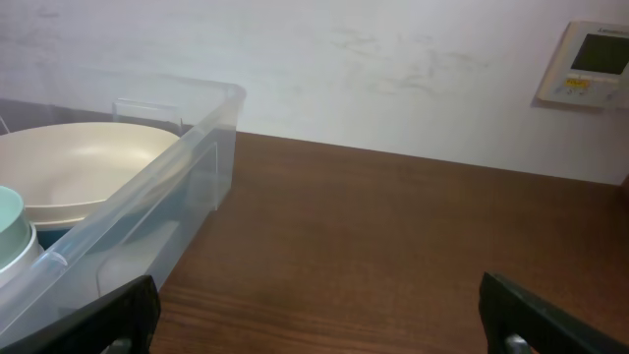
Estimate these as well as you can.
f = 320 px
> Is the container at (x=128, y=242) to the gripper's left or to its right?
Left.
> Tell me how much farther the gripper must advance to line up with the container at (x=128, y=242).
10.2 cm.
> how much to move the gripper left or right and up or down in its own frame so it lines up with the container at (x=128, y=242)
Left 12.3 cm / down 5.8 cm.
